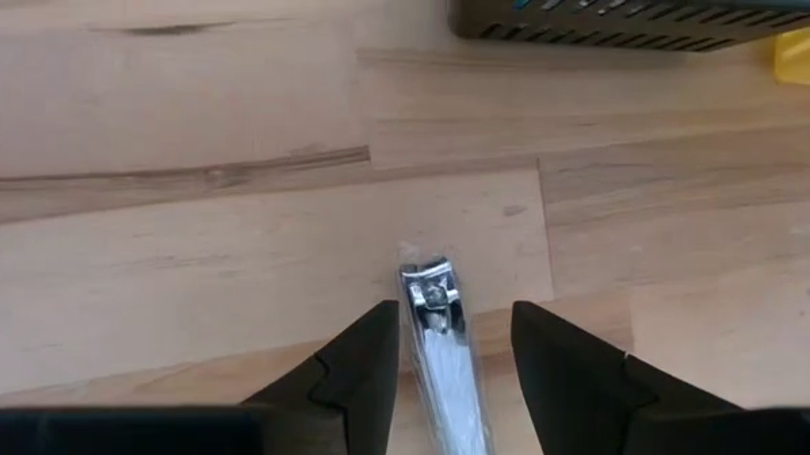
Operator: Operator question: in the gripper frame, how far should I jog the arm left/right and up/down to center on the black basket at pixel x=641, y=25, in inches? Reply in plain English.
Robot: The in-plane displacement from the gripper axis to the black basket at pixel x=641, y=25 amounts to 1.9 inches to the right and 2.8 inches up.
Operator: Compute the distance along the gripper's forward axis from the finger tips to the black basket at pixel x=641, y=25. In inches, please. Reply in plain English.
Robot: The axial distance from the jaws to the black basket at pixel x=641, y=25 is 1.2 inches.
